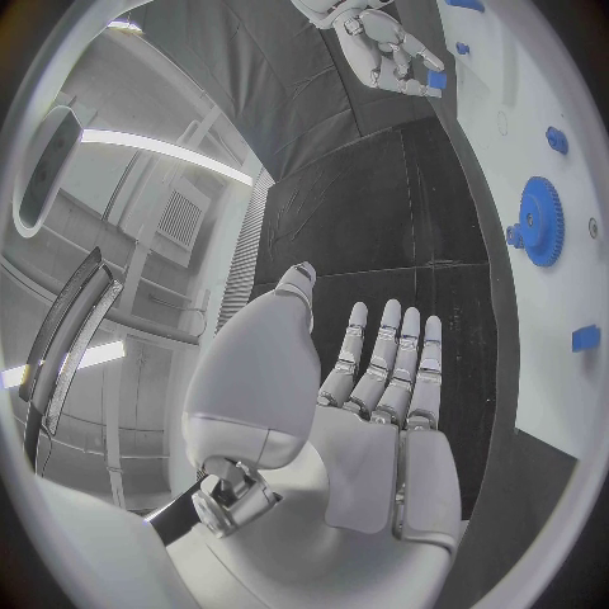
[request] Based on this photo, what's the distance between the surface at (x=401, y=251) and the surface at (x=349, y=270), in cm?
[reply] 25
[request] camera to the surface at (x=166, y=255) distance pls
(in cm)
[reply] 167
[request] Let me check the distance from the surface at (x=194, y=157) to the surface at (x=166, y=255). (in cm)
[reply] 102
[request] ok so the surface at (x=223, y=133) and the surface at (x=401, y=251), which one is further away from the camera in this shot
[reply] surface at (x=223, y=133)
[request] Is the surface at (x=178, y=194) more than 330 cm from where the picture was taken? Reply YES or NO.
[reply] NO
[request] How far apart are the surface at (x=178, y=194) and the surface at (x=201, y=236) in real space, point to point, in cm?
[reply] 56
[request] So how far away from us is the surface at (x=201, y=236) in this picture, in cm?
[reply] 203
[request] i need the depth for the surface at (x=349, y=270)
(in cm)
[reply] 79
